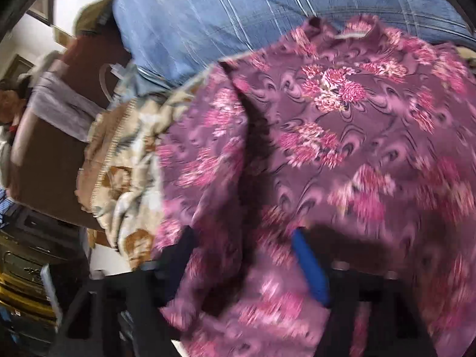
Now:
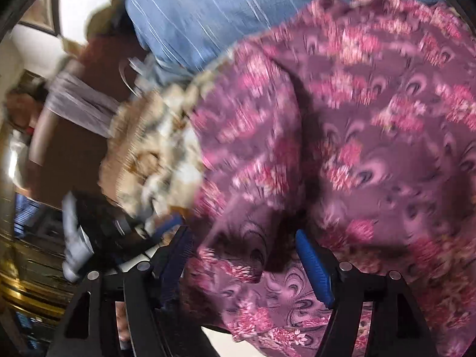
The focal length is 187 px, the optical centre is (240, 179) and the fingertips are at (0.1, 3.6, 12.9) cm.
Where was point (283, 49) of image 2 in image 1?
[256, 82]
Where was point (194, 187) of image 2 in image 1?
[159, 218]
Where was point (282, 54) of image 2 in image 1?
[254, 87]
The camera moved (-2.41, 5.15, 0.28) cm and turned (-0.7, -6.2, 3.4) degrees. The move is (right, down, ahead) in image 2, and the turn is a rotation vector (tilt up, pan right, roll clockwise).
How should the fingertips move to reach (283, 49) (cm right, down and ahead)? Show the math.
Same point in image 1: (256, 82)
Lens distortion: too large to triangulate
Depth by eye: about 20.0 cm
Right of the camera: about 5.8 cm
Down from the camera: about -17.2 cm
Offset = (right, down, depth) - fingertips = (5.8, -17.2, 20.0) - (0.1, 3.6, 12.9) = (5.7, -20.8, 7.1) cm
Between the fingers? no
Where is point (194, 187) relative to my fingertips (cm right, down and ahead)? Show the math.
Same point in image 1: (159, 218)
Lens distortion: too large to triangulate
Depth by eye: about 29.6 cm
Right of the camera: about -7.5 cm
Down from the camera: about 1.3 cm
Offset = (right, down, depth) - fingertips = (-7.5, 1.3, 29.6) - (0.1, 3.6, 12.9) = (-7.6, -2.3, 16.7) cm
Between the fingers? no
